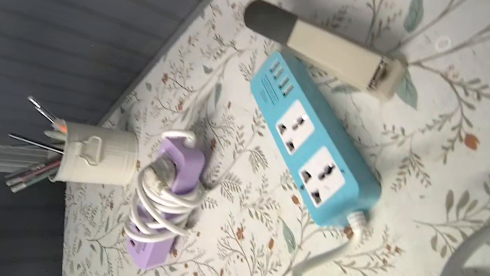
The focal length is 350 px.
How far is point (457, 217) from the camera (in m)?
0.225
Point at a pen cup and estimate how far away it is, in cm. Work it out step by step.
Pixel: (101, 150)
Edges: (64, 151), (135, 162)
Span in the image = √((135 − 64)² + (162 − 151)²) = 72 px
Physical span ≈ 10.8 cm
Distance = focal length × physical span ÷ span in the image = 350 × 10.8 ÷ 72 = 52.5 cm
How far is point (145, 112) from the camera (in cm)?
59.9
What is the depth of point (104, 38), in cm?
58.1
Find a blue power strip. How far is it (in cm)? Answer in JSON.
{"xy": [335, 180], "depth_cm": 26.4}
